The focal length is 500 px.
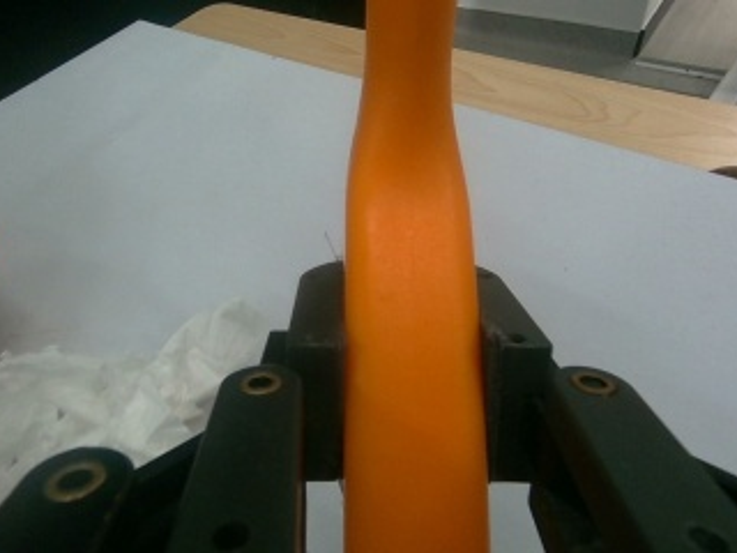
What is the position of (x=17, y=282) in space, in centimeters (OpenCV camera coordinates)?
(-20.4, 0.3, 28.2)

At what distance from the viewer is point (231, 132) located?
13.77 inches

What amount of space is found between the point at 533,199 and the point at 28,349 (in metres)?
0.276

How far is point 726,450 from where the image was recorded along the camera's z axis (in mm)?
182

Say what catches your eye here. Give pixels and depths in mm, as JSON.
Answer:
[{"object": "orange brush handle", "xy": [413, 286], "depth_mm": 86}]

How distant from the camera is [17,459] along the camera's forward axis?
0.607 ft

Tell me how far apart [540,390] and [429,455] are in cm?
2.0

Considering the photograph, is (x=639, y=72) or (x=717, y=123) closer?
(x=717, y=123)

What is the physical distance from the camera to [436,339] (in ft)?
0.269

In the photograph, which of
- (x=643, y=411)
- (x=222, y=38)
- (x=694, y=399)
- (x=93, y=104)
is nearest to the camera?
(x=643, y=411)

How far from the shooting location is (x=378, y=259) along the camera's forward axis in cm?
8.8

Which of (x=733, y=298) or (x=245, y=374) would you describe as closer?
(x=245, y=374)

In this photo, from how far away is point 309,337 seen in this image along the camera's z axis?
0.079m

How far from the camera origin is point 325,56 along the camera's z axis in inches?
17.40

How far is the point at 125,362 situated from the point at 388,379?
0.147m

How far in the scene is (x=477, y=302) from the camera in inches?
3.55

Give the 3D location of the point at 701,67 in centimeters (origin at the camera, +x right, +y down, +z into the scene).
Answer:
(93.3, -58.6, 142.7)
